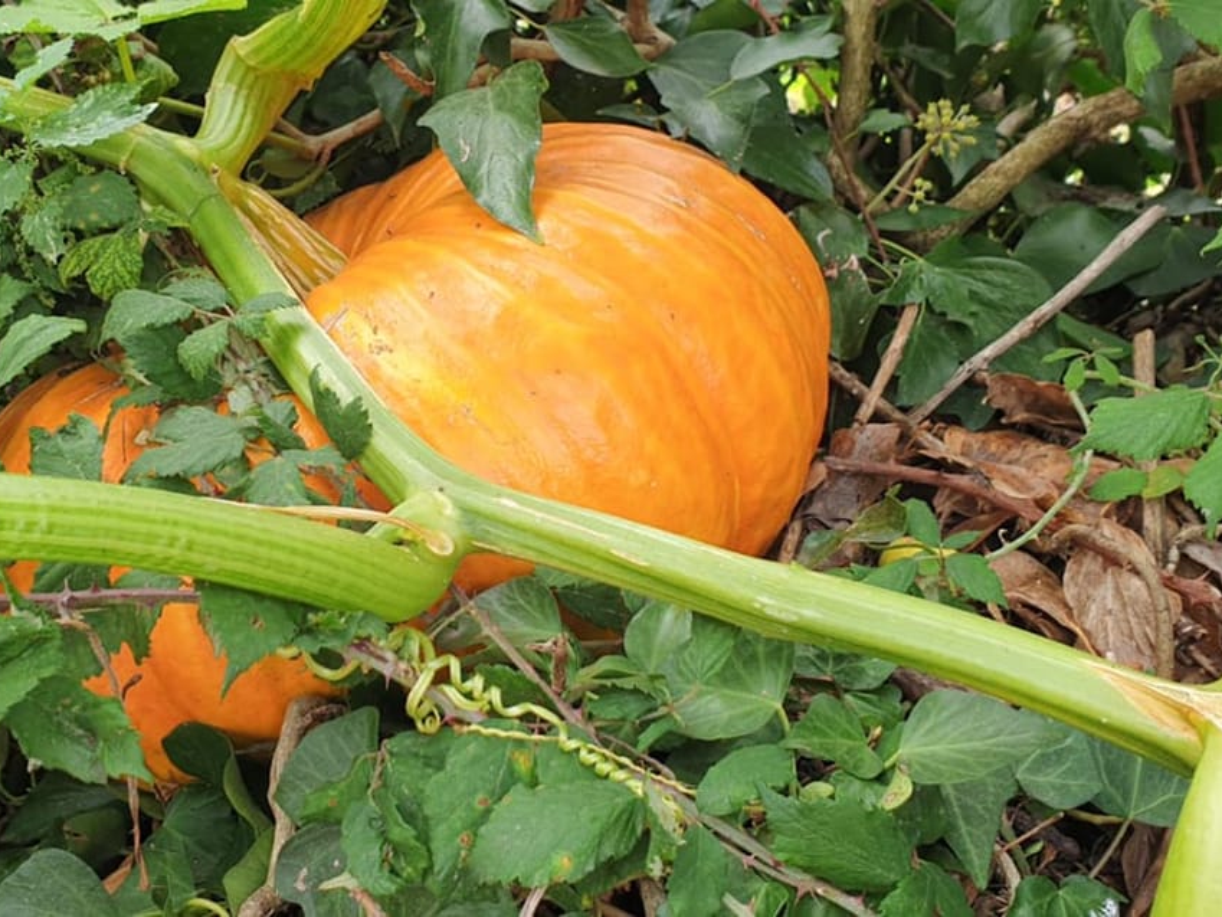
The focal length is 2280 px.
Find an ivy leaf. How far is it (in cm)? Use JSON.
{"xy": [495, 143], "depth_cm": 115.1}
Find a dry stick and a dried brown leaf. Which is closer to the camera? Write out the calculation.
Dry stick: at (1044, 311), depth ~ 125.9 cm
Dried brown leaf: at (1120, 596), depth ~ 112.3 cm
Comparison: 112.3 < 125.9
Closer to the camera: dried brown leaf
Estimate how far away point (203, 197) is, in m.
1.156
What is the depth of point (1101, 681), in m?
0.919
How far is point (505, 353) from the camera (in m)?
1.120
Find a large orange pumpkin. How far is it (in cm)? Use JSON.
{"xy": [592, 334], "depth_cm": 112.7}
